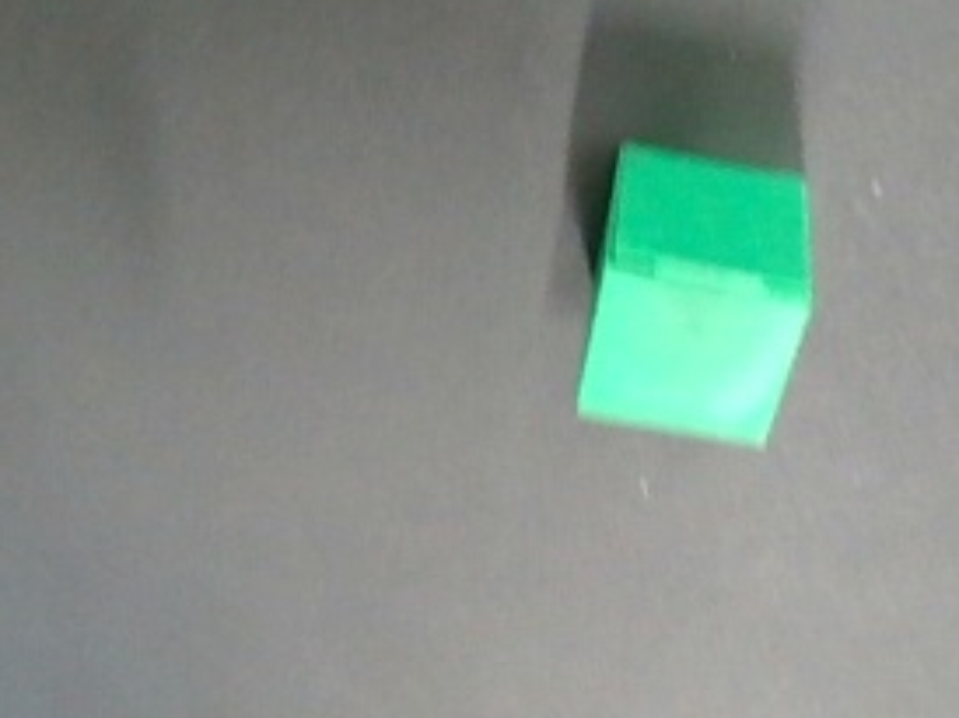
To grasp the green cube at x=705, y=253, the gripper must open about 34 millimetres.
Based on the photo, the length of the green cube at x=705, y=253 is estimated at 49 millimetres.
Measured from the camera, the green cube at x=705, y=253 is 227 millimetres away.
